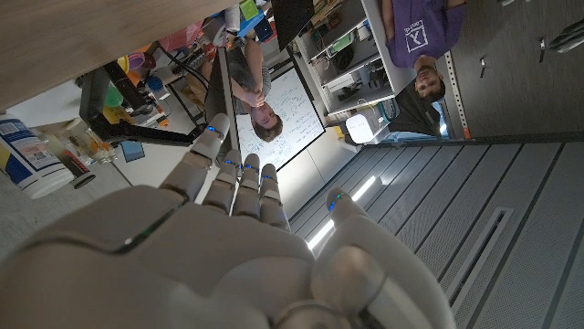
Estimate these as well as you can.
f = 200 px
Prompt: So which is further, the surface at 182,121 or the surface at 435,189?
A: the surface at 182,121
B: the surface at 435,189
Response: A: the surface at 182,121

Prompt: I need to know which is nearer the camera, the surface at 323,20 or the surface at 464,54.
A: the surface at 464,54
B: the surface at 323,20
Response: A: the surface at 464,54

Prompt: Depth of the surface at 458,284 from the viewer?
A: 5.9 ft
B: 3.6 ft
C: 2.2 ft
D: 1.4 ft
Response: B: 3.6 ft

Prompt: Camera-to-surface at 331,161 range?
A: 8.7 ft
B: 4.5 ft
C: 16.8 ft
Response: A: 8.7 ft

